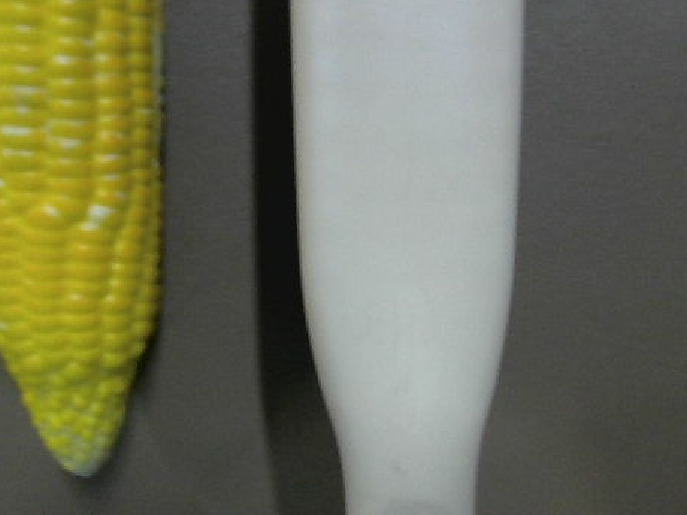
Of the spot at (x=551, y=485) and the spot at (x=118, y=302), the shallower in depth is the spot at (x=118, y=302).
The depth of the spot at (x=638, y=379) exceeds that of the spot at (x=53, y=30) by 6.3 cm.
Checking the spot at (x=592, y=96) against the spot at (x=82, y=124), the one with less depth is the spot at (x=82, y=124).
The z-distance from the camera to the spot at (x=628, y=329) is 19.2 cm.
